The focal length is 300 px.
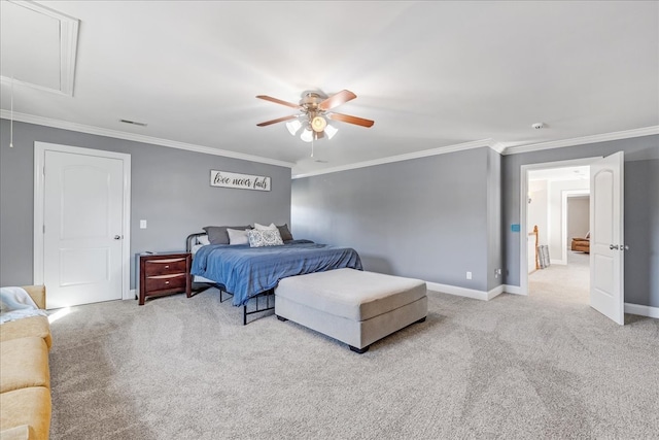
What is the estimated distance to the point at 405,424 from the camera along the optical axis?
5.74 ft

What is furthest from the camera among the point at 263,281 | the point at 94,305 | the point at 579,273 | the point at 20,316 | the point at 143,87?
the point at 579,273

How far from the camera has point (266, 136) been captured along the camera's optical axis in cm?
439

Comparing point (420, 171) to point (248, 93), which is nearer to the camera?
point (248, 93)

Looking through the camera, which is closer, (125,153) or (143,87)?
(143,87)

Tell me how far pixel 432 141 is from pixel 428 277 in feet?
7.36

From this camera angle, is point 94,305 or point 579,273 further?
point 579,273

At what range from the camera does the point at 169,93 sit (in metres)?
2.87

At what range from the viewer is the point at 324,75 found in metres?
2.47

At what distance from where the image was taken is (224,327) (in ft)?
10.7

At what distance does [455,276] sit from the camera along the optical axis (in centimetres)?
476

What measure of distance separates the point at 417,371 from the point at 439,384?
21 cm

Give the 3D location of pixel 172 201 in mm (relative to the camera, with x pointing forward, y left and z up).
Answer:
(4766, 2502, 295)

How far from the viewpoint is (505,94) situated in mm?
2818

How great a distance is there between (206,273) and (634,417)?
4261 millimetres

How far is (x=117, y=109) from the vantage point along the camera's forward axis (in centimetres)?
331

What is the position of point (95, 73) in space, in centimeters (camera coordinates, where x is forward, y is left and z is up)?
(250, 196, 122)

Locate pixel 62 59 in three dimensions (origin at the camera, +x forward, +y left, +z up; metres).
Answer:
(2.29, 2.05, 1.23)

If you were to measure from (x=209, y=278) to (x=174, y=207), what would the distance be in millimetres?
1505

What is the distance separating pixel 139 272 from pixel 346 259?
2839mm

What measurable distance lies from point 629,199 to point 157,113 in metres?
6.03

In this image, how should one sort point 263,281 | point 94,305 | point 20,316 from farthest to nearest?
point 94,305, point 263,281, point 20,316

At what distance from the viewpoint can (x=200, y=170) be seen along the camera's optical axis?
507cm
